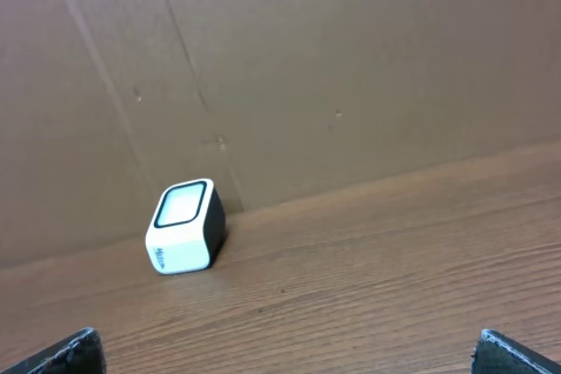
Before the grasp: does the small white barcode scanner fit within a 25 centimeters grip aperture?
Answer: yes
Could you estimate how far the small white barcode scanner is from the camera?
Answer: I'd estimate 52 centimeters.
